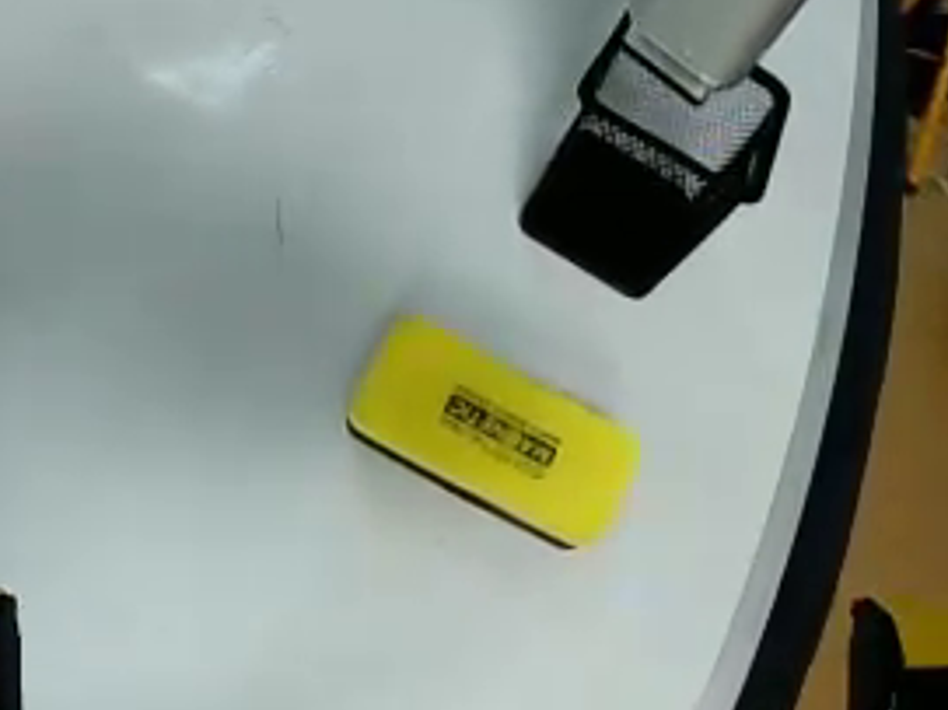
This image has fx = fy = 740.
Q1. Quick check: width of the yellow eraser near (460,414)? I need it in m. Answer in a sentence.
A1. The breadth of the yellow eraser near (460,414) is about 0.053 metres.

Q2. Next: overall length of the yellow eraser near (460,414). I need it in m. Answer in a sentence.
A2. The longest visible dimension of the yellow eraser near (460,414) is 0.109 metres.

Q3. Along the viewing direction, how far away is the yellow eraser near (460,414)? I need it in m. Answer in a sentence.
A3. In this image, the depth of the yellow eraser near (460,414) is roughly 0.276 metres.

